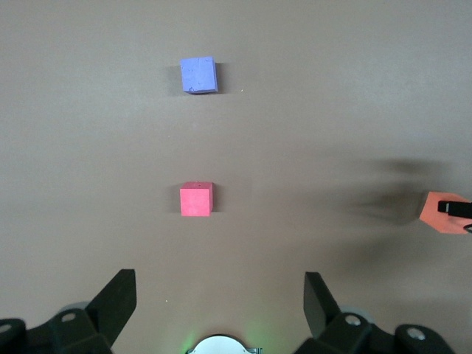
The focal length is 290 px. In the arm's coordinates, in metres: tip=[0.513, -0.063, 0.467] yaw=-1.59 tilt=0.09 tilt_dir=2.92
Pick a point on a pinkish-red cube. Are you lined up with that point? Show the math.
Pinkish-red cube: at (195, 193)
Spot straight below the gripper: (237, 170)
Offset right in the image: about -0.084 m
Offset up in the image: about -0.039 m
Image right, in the arm's axes = (cos(yaw), sin(yaw)) = (cos(-1.59), sin(-1.59)) = (-0.019, -1.000)
Image up, in the arm's axes = (-sin(yaw), cos(yaw)) = (1.000, -0.019)
Move = offset right * image right + offset up * image up = -0.084 * (-0.019, -1.000) + (-0.039) * (1.000, -0.019) = (-0.037, 0.085) m
Target = tip + move = (0.513, -0.063) + (-0.037, 0.085) = (0.476, 0.022) m
Length of the move = sqrt((-0.037)^2 + 0.085^2) = 0.093 m
Lined up (within 0.02 m)? 0.093 >= 0.02, so no
